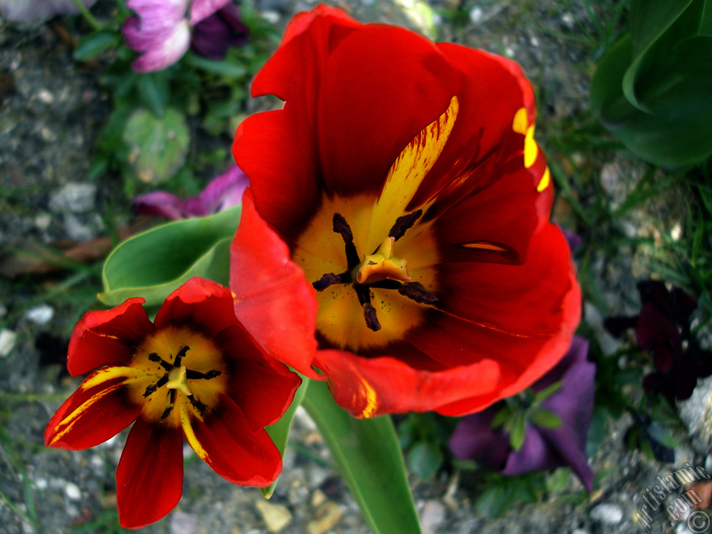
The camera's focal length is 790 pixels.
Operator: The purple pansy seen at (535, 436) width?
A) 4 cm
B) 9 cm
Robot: A)
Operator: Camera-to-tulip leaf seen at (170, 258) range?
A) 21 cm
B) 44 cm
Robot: A)
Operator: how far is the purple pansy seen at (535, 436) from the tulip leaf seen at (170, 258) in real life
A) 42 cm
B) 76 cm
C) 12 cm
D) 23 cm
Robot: C)
